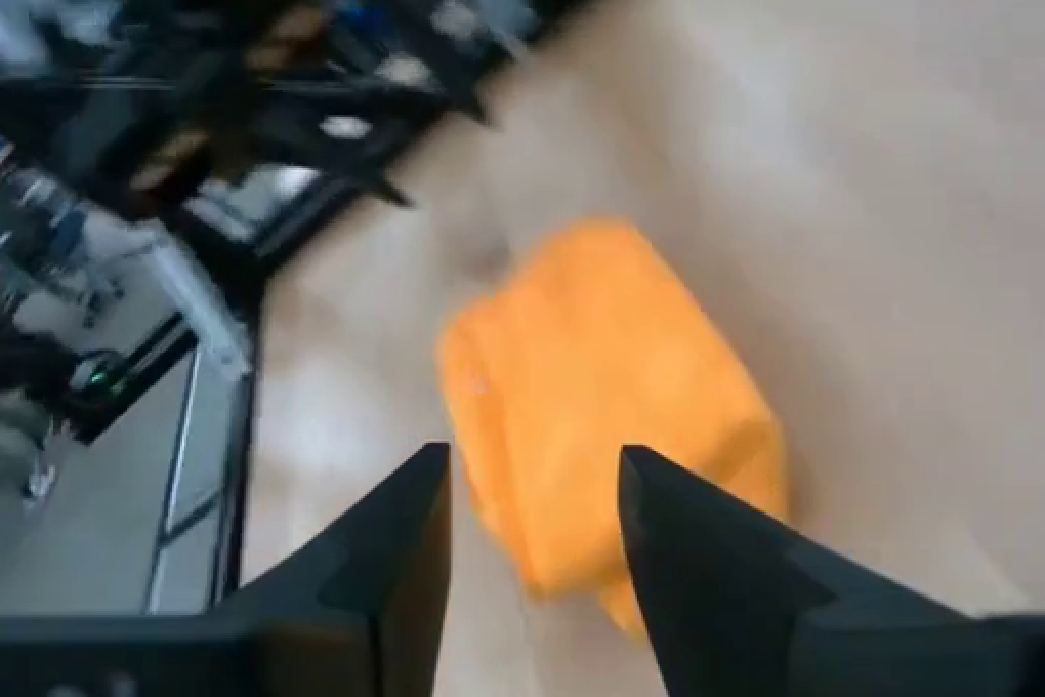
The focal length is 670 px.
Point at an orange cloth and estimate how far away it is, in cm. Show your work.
Location: (591, 367)
Opposite edges: (485, 523), (721, 335)
Apparent size = √((721 - 485)² + (523 - 335)²) = 302 px
Actual size ≈ 10.7 cm
Depth = focal length · actual size / apparent size = 670 · 10.7 / 302 = 23.7 cm
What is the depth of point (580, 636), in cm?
24.0
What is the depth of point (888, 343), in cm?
22.3
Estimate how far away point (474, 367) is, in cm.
29.5
